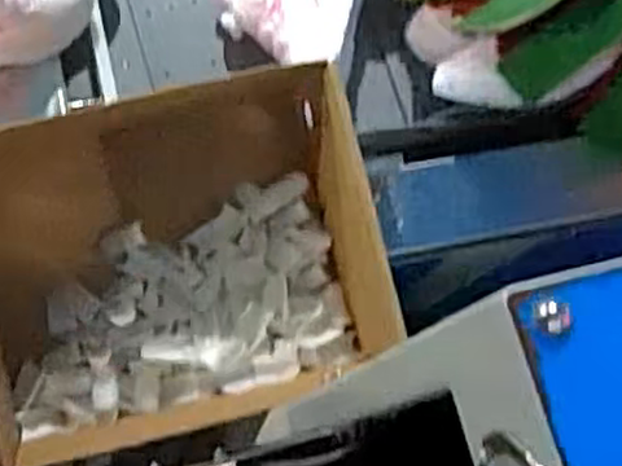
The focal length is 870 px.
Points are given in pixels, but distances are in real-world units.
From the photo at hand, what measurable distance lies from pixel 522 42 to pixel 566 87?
0.06 meters

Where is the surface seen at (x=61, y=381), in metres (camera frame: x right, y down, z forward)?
(-0.208, 0.126, 0.715)

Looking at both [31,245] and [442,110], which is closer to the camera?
[31,245]

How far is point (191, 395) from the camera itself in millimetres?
733

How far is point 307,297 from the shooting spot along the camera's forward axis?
771mm

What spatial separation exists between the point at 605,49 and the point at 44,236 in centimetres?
51.0

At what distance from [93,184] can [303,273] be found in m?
0.20

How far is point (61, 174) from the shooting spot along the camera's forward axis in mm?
716

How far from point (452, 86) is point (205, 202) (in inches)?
9.94

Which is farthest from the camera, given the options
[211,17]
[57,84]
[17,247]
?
[211,17]

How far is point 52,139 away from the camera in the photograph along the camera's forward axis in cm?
70.1

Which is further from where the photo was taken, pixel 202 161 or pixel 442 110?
pixel 442 110

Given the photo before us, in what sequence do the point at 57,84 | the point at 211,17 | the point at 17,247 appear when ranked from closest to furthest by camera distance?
1. the point at 17,247
2. the point at 57,84
3. the point at 211,17

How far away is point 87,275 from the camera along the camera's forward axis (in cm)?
74.4

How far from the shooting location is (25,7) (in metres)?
0.73

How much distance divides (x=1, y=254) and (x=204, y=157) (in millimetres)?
193

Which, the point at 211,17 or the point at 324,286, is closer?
the point at 324,286

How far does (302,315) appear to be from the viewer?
0.77 metres

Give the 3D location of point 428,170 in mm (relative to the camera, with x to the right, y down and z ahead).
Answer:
(102, -59, 849)

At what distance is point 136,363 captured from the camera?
2.366ft

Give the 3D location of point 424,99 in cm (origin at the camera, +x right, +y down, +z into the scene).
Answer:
(10.5, -13.0, 88.6)

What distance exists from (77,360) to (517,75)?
1.499 feet

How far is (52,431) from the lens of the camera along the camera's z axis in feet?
2.33
